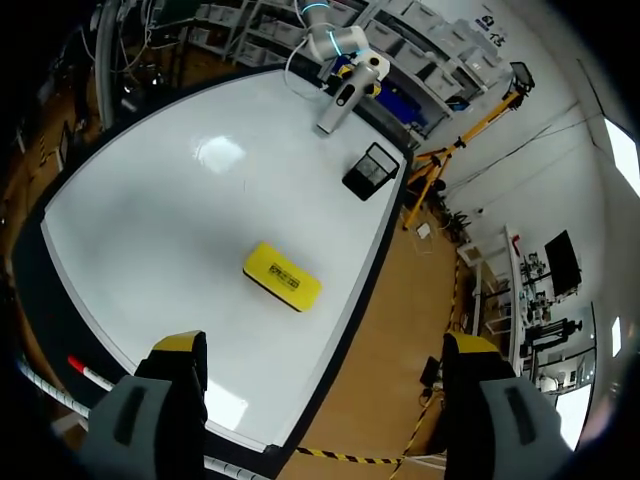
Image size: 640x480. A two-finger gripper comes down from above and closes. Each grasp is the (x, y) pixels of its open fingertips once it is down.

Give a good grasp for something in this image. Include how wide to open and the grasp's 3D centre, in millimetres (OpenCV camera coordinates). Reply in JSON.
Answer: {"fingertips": [[359, 154], [390, 181]], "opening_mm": 90, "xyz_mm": [107, -164, 422]}

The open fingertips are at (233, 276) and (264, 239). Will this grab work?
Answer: No

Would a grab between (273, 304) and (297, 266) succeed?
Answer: Yes

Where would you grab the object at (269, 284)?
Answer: [[260, 302], [293, 257]]

